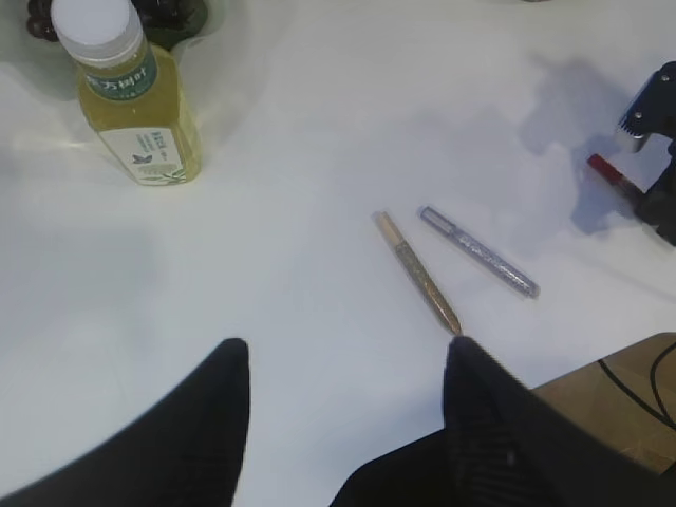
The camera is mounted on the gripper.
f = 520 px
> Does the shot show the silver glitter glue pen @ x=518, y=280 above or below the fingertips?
In the shot, the silver glitter glue pen @ x=518, y=280 is above the fingertips.
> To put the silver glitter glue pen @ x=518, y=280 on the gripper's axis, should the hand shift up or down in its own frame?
Shift down.
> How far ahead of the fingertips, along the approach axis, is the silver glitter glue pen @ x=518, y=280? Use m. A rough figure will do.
That'd be 0.32 m.
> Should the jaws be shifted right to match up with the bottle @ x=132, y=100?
No
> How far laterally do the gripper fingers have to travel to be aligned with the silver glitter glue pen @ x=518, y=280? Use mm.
Should be 157 mm to the right.
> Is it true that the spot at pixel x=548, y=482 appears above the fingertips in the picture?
No.
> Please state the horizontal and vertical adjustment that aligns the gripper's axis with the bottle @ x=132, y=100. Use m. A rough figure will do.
You'd move 0.13 m to the left and 0.04 m up.
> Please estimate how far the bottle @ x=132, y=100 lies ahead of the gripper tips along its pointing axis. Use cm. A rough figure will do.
22 cm ahead.
